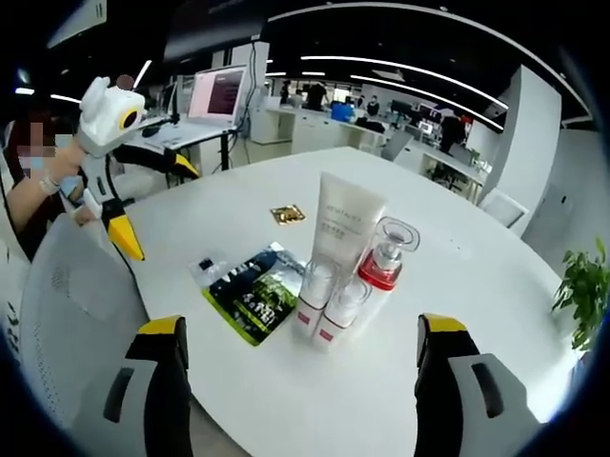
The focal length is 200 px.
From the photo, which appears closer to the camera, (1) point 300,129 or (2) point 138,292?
(2) point 138,292

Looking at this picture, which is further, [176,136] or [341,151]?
[341,151]

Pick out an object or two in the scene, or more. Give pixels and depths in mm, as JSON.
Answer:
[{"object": "tube", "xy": [342, 220], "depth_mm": 171}, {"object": "flat packet", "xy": [254, 291], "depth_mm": 275}]

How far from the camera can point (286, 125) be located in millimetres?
3384

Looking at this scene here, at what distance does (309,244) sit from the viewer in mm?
380

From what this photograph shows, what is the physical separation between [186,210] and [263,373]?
387 mm

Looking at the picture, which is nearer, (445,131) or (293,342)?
(293,342)

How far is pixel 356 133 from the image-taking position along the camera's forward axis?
2.553 meters

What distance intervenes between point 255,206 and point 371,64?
5.317m

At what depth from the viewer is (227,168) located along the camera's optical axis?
0.855 m

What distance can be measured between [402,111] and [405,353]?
5.331m

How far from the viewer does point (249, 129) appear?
11.349 feet

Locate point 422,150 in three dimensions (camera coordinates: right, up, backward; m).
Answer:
(1.384, 0.903, -1.882)

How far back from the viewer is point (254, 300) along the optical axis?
0.264m

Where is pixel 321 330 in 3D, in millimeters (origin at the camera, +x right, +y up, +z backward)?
(20, -103, -187)

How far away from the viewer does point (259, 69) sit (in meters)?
3.133

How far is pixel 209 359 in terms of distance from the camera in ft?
0.606

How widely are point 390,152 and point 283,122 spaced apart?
225.4 cm
